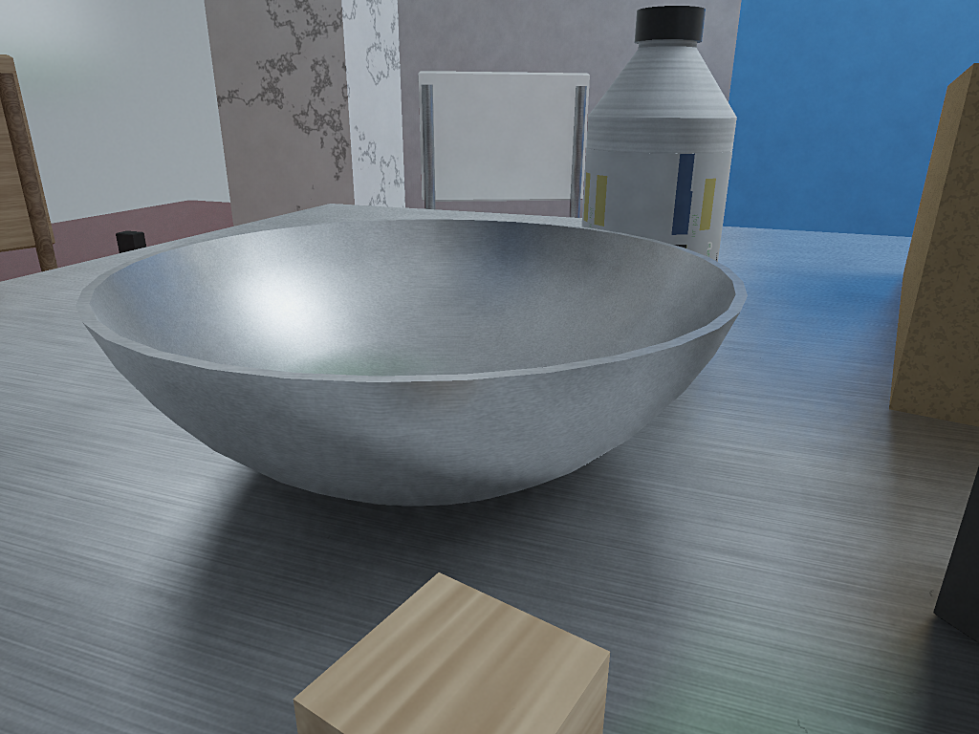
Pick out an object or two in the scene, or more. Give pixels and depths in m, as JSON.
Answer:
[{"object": "bowl", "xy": [414, 328], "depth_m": 0.287}]

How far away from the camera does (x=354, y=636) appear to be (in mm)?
144

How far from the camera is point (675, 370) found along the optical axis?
0.493 ft

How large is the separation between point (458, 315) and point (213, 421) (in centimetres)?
15.8

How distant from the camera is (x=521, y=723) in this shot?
8.7cm

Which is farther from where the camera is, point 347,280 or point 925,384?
point 347,280

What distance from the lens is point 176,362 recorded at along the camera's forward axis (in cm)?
13.1

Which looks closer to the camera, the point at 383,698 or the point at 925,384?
the point at 383,698

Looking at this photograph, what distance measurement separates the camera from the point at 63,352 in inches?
12.05

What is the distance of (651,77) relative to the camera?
0.293m

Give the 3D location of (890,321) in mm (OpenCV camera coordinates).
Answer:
(215, -24, 359)

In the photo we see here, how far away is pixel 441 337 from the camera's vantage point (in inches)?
11.24

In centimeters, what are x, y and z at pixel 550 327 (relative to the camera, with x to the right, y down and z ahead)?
(2.5, -1.6, 27.5)

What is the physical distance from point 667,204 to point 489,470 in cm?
19.5

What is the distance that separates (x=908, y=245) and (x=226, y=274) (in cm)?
55.1

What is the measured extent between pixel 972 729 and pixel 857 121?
6.403ft

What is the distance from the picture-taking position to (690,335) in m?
0.148
